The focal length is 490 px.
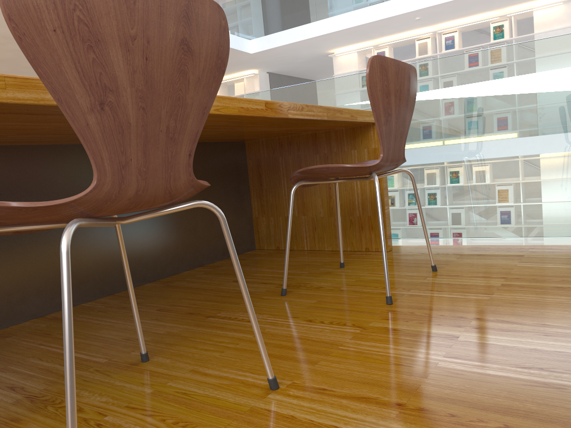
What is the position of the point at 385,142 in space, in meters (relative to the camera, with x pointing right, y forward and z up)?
(0.30, 1.47, 0.21)

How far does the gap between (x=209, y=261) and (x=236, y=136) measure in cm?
59

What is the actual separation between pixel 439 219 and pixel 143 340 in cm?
146

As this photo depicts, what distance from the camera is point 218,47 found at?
32.8 inches

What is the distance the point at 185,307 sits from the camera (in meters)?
1.56

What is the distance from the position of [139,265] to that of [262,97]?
3.53 ft

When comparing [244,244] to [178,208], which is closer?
[178,208]

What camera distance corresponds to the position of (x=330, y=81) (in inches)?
91.1

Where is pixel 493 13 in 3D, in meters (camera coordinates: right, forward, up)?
(3.01, 7.16, 2.91)

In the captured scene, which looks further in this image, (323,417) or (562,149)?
(562,149)

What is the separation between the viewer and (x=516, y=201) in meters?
1.99

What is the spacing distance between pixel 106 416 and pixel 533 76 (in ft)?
6.12

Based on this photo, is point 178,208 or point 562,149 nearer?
point 178,208

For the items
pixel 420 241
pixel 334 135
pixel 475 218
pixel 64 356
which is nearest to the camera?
pixel 64 356

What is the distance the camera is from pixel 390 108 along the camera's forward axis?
57.1 inches

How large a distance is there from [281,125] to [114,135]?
1139 mm

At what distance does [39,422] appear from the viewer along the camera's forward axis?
2.88 ft

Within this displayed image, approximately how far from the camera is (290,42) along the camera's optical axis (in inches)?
306

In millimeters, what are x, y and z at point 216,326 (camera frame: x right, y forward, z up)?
(-185, 1328, -303)

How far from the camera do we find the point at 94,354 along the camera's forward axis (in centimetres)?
120

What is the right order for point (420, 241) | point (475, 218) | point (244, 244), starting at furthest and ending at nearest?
point (420, 241)
point (244, 244)
point (475, 218)

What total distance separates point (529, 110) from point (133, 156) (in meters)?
1.72

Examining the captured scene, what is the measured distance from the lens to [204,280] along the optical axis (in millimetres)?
1935
